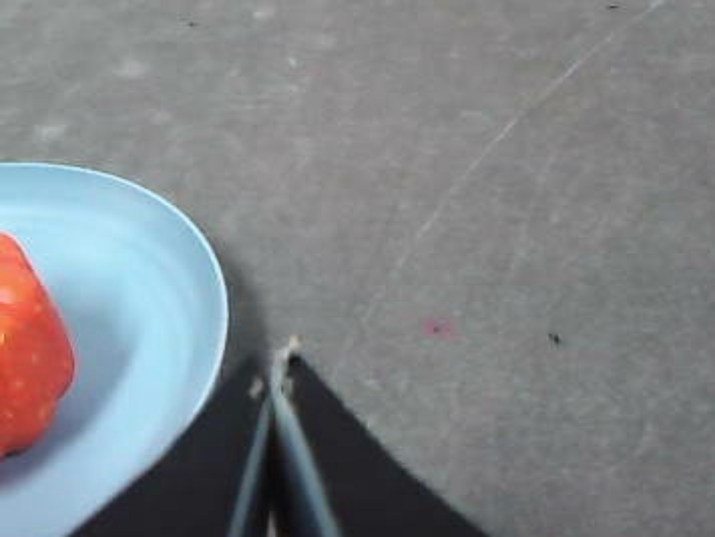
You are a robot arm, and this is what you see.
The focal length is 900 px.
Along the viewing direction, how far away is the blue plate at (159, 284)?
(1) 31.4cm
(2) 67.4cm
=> (1)
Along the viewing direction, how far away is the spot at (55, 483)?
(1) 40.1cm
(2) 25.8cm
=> (2)
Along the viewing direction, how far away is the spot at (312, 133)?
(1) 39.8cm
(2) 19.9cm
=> (1)
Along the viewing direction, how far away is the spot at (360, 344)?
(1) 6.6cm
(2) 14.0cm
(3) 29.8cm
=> (3)
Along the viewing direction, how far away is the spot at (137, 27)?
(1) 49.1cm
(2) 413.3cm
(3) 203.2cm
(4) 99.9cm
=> (1)
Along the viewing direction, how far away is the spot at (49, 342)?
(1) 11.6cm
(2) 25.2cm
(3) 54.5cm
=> (2)
